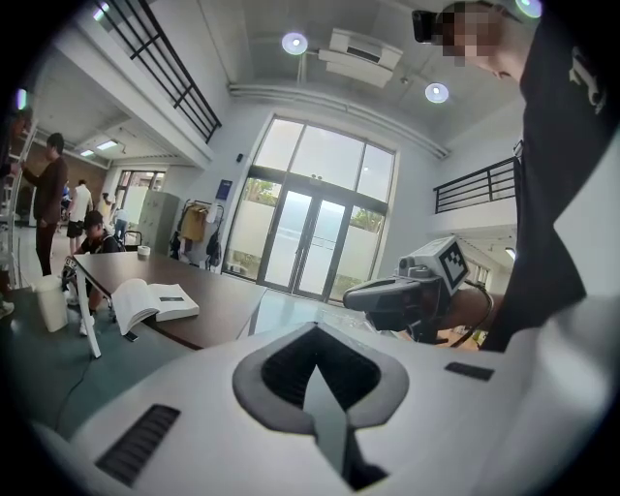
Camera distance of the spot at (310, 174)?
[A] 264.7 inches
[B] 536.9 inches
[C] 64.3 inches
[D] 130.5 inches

D

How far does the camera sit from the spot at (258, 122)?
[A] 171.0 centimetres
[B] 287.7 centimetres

B

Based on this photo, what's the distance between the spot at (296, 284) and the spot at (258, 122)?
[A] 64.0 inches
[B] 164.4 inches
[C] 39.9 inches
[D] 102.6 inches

B

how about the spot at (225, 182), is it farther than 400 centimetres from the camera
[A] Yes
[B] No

B

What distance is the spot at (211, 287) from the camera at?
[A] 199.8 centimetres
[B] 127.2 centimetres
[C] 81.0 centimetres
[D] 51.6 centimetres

C

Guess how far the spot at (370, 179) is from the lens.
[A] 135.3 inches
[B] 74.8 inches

A

